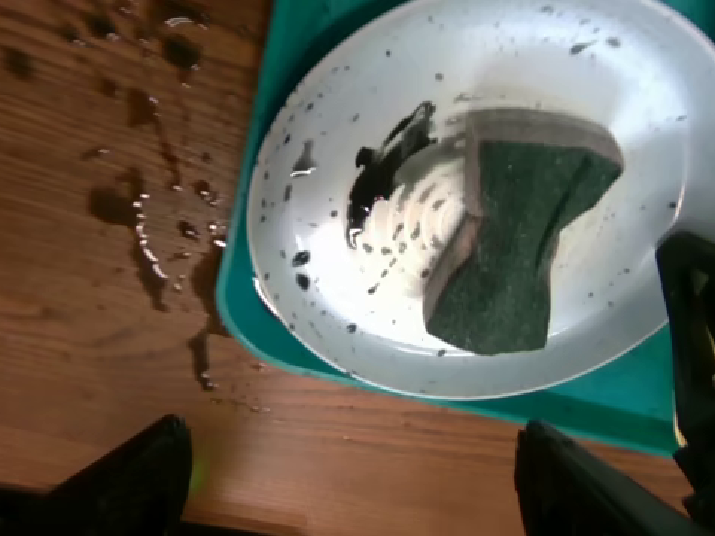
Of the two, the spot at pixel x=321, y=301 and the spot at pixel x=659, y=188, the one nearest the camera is the spot at pixel x=659, y=188.
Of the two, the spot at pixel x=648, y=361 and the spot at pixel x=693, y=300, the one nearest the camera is the spot at pixel x=693, y=300.
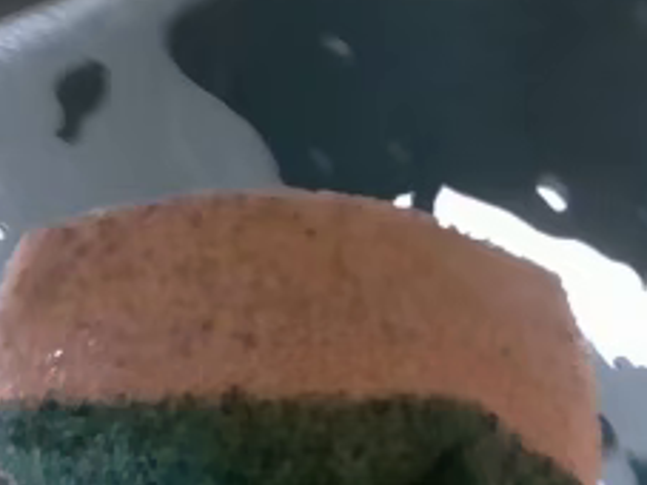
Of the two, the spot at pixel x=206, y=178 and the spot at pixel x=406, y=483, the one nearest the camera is the spot at pixel x=406, y=483.
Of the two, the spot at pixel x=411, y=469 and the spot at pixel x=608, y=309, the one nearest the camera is the spot at pixel x=411, y=469.
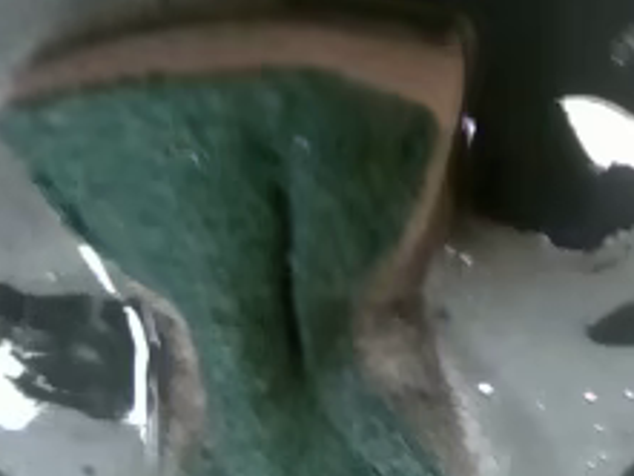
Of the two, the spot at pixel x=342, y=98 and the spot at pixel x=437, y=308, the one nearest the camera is the spot at pixel x=342, y=98.
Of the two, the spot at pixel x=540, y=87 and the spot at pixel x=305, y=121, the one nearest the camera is the spot at pixel x=305, y=121.
